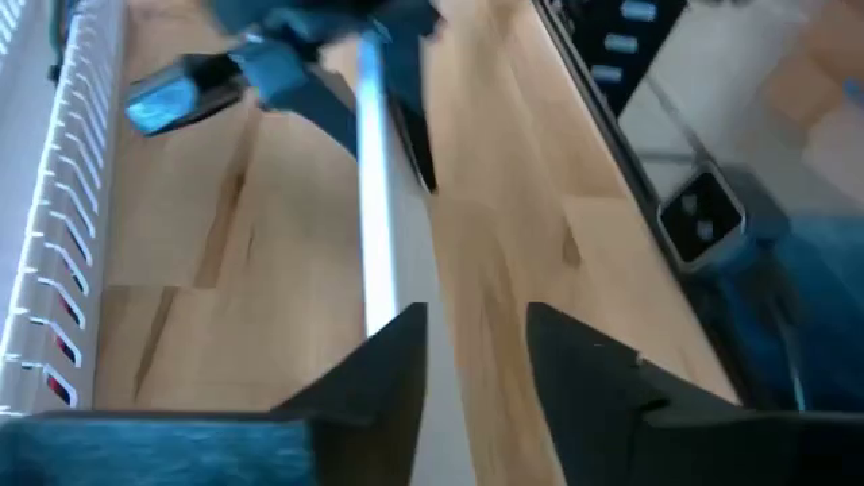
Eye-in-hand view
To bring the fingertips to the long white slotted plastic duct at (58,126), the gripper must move 16.0 centimetres left, 4.2 centimetres up and 8.1 centimetres forward.
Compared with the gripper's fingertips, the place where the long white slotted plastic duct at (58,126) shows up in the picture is higher.
